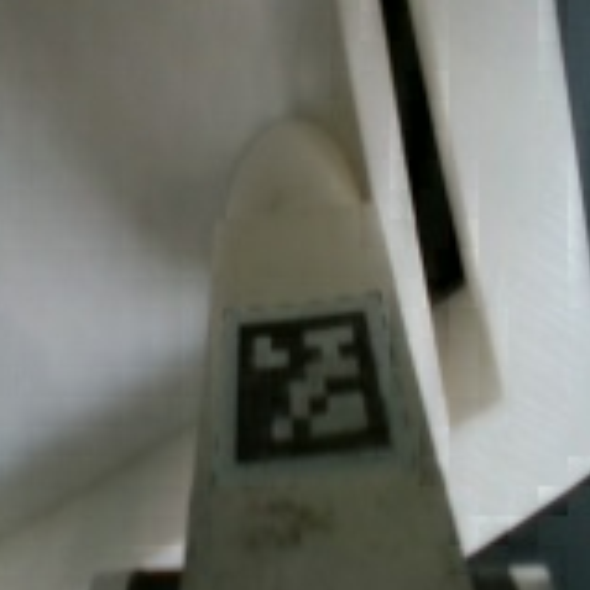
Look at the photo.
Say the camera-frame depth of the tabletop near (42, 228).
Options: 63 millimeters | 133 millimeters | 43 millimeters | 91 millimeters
133 millimeters
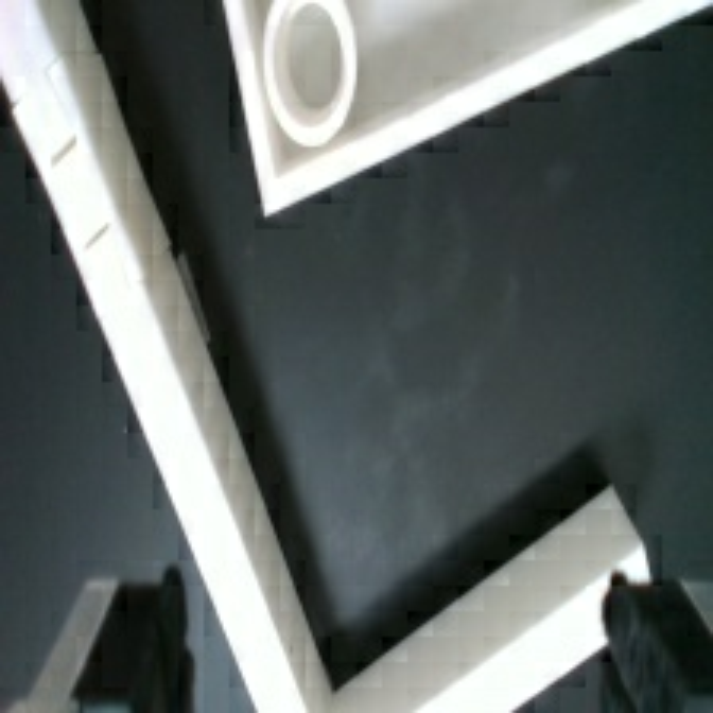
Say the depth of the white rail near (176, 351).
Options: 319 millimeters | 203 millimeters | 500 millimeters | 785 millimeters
203 millimeters
